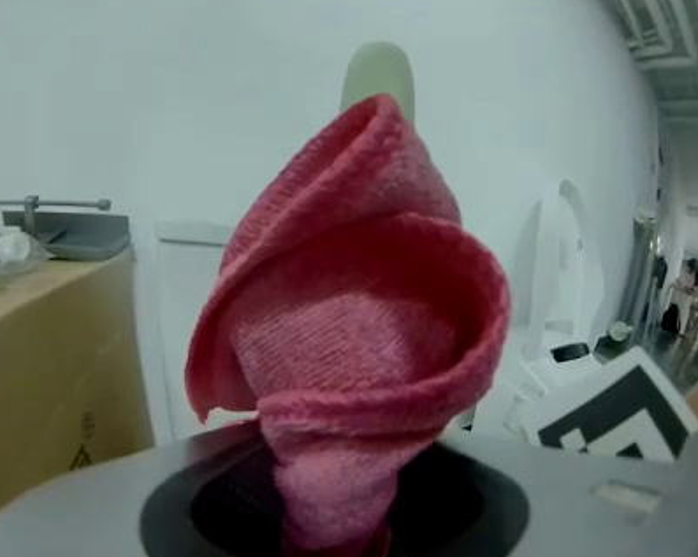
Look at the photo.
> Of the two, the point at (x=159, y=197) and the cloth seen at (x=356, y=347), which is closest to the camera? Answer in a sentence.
The nearer one is the cloth seen at (x=356, y=347).
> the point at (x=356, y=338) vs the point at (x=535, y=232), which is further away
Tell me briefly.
Looks like the point at (x=535, y=232).
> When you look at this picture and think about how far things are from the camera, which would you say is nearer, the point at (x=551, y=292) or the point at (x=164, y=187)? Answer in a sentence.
The point at (x=164, y=187) is closer to the camera.
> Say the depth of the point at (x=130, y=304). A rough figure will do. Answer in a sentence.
I'd say 380 mm.
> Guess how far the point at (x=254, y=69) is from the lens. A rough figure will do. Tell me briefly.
406 mm or so.
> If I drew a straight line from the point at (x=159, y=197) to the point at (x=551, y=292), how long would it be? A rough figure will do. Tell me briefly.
roughly 971 mm
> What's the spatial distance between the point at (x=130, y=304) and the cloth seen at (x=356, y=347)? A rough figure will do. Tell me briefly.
Looks like 498 mm.
